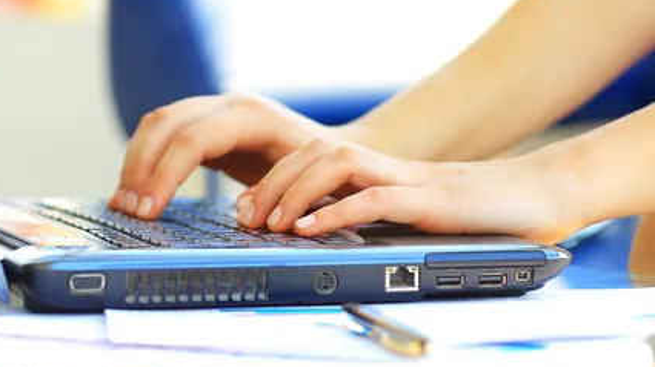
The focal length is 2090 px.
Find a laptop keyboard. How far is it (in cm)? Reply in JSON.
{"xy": [180, 226], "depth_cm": 105.4}
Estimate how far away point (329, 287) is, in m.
0.911
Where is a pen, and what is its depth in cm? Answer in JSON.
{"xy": [386, 332], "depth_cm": 85.0}
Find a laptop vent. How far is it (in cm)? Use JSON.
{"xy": [196, 286], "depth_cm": 89.7}
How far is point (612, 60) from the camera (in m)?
1.372
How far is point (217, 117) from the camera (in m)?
1.148
